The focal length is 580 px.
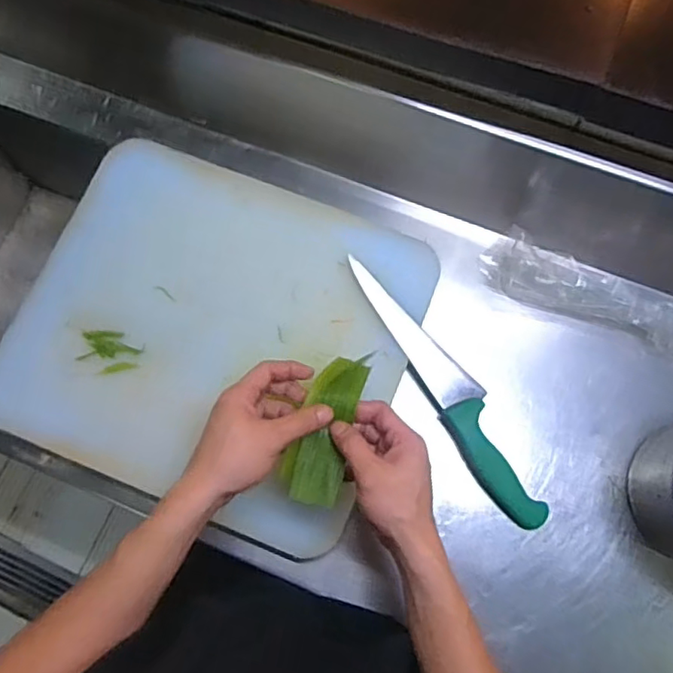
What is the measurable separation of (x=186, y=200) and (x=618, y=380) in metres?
0.498

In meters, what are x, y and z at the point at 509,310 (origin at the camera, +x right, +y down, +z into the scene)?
(0.193, -0.029, 0.648)

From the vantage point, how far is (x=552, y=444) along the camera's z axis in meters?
0.591

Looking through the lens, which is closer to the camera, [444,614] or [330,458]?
[444,614]

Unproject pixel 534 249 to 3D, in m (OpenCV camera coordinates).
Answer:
(0.203, -0.089, 0.600)

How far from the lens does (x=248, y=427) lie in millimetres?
449

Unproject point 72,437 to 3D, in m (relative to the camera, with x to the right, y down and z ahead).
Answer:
(-0.263, 0.101, 0.569)

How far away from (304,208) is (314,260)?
0.064 meters

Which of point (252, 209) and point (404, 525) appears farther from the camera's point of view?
point (252, 209)

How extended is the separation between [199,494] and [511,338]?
0.370 metres

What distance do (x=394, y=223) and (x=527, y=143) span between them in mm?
157

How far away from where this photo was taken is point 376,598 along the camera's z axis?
0.560 meters

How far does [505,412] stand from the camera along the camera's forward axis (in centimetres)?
59.6

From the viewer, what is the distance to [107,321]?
1.946ft

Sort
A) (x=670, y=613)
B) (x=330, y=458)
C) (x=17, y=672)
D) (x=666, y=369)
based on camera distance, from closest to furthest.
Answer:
(x=17, y=672)
(x=330, y=458)
(x=670, y=613)
(x=666, y=369)

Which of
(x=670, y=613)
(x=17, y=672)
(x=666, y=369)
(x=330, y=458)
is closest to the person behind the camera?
(x=17, y=672)

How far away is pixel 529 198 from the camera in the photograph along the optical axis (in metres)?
0.601

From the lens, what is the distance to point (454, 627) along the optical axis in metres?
0.421

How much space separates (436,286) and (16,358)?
442 millimetres

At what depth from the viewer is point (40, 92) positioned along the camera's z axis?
712mm

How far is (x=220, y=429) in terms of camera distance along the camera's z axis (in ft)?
1.478

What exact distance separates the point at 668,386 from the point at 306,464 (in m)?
0.400
